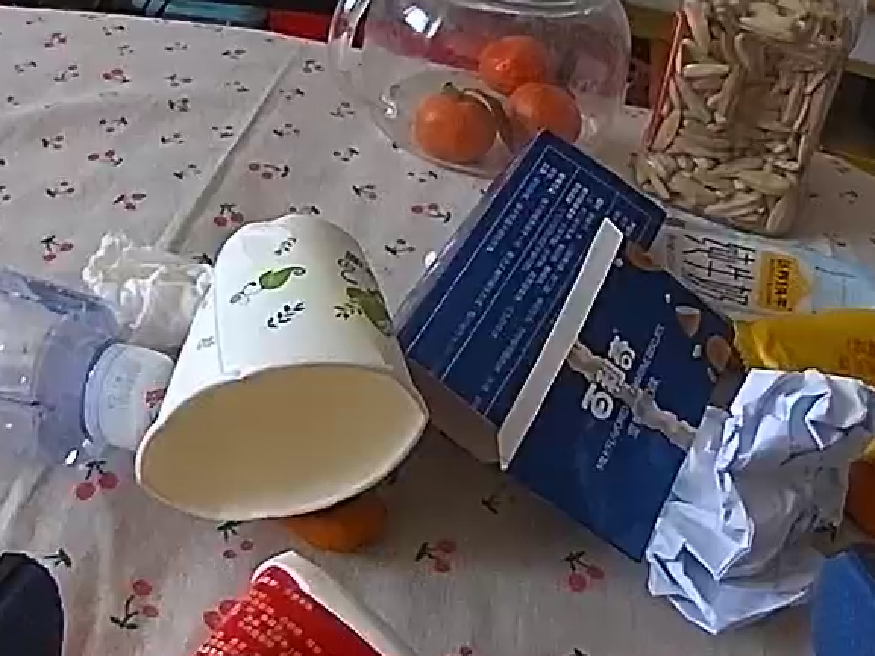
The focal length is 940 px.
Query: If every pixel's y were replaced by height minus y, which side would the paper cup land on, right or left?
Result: Left
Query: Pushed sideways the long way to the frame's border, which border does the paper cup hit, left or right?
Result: Right
